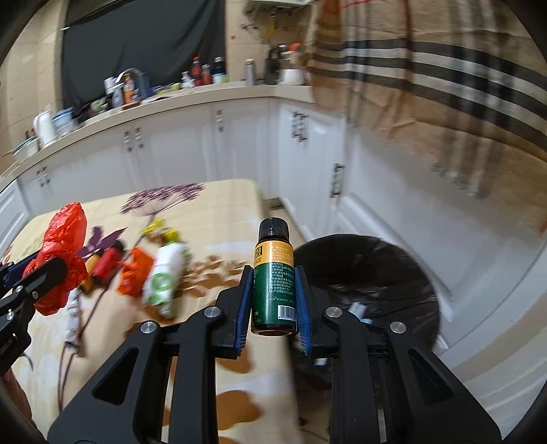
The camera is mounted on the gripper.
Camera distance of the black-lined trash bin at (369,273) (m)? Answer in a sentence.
From where the picture was taken, the black-lined trash bin at (369,273) is about 0.376 metres away.

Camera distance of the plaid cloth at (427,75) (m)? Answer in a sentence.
The distance from the camera to the plaid cloth at (427,75) is 0.196 metres.

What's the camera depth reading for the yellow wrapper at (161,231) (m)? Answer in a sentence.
Relative to the camera, the yellow wrapper at (161,231) sits at a depth of 0.243 metres.

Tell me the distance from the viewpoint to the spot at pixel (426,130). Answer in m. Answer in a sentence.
The range from the camera to the spot at pixel (426,130) is 0.244 metres.

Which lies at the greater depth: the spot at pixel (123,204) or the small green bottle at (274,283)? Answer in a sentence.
Measured from the camera, the farther of the spot at pixel (123,204) and the small green bottle at (274,283) is the spot at pixel (123,204).

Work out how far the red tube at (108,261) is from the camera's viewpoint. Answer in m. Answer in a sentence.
The red tube at (108,261) appears at a camera distance of 0.200 metres.

